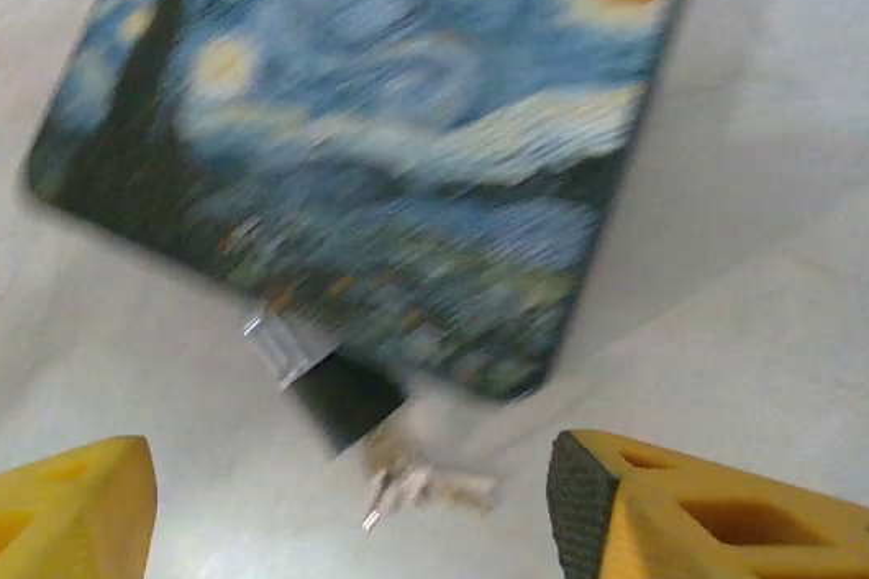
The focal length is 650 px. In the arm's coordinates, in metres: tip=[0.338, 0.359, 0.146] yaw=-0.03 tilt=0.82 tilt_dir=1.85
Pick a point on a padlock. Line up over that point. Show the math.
Padlock: pixel (341, 397)
Going straight down, the gripper lands at: (475, 448)
Offset right in the picture ≈ -0.043 m
Offset up in the picture ≈ 0.017 m
Picture right, in the arm's axes = (cos(yaw), sin(yaw)) = (cos(-0.03), sin(-0.03)) = (1.000, -0.030)
Picture up, in the arm's axes = (-sin(yaw), cos(yaw)) = (0.030, 1.000)
Move = offset right * picture right + offset up * picture up = -0.043 * (1.000, -0.030) + 0.017 * (0.030, 1.000) = (-0.042, 0.018) m
New position = tip + move = (0.338, 0.359) + (-0.042, 0.018) = (0.296, 0.377) m
Distance to move = sqrt((-0.042)^2 + 0.018^2) = 0.046 m
Lined up to begin with (within 0.02 m)? 0.046 >= 0.02, so no
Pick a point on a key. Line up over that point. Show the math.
Key: pixel (436, 487)
Going straight down, the gripper lands at: (475, 448)
Offset right in the picture ≈ -0.014 m
Offset up in the picture ≈ -0.012 m
Picture right, in the arm's axes = (cos(yaw), sin(yaw)) = (cos(-0.03), sin(-0.03)) = (1.000, -0.030)
Picture up, in the arm's axes = (-sin(yaw), cos(yaw)) = (0.030, 1.000)
Move = offset right * picture right + offset up * picture up = -0.014 * (1.000, -0.030) + (-0.012) * (0.030, 1.000) = (-0.014, -0.012) m
New position = tip + move = (0.338, 0.359) + (-0.014, -0.012) = (0.324, 0.347) m
Distance to move = sqrt((-0.014)^2 + (-0.012)^2) = 0.018 m
Lined up to begin with (within 0.02 m)? 0.018 < 0.02, so yes
